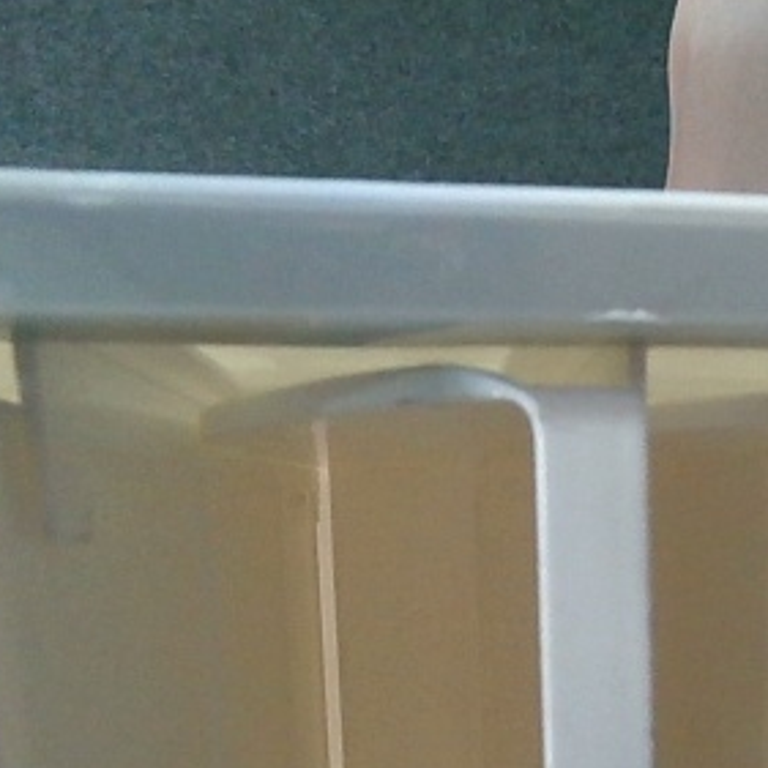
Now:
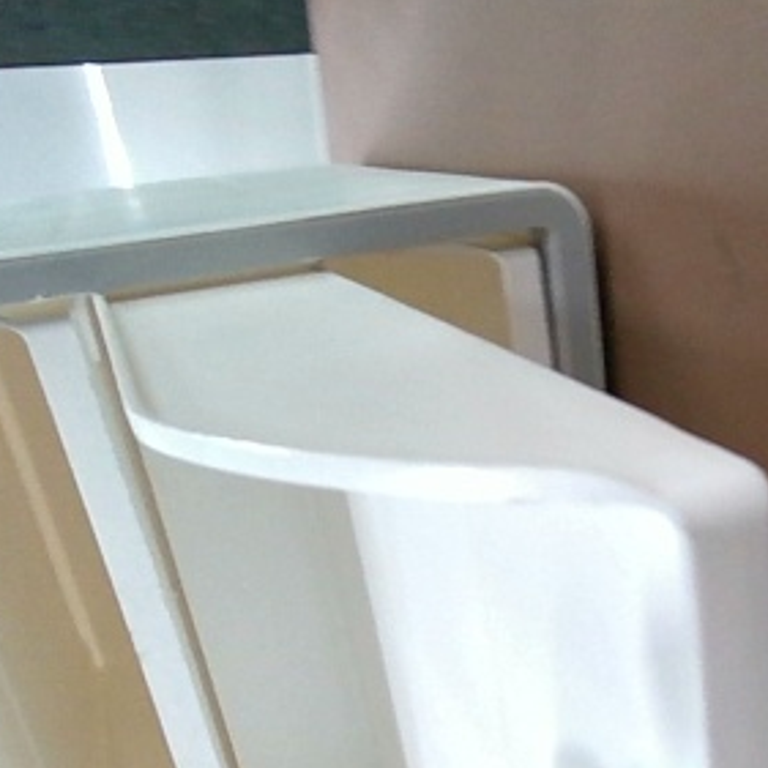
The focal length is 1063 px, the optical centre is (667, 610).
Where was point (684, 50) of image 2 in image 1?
out of view
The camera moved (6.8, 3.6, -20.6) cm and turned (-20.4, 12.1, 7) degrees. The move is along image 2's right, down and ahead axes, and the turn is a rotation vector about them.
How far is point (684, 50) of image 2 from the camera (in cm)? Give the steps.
Same point in image 1: out of view, so can't triangulate
Depth ≈ 25.7 cm
